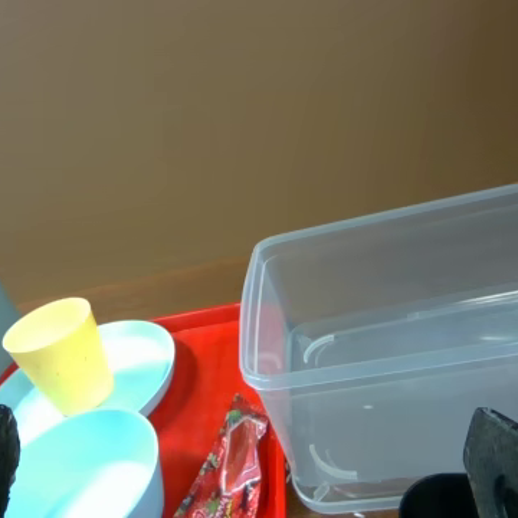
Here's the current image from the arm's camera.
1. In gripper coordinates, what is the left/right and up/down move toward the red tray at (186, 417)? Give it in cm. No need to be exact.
left: 5 cm; down: 20 cm
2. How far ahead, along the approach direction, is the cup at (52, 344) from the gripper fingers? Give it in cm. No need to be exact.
23 cm
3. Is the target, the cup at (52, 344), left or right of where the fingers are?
left
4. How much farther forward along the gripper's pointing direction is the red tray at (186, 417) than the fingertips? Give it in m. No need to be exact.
0.22 m
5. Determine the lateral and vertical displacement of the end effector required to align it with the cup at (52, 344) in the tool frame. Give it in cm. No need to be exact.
left: 15 cm; down: 14 cm
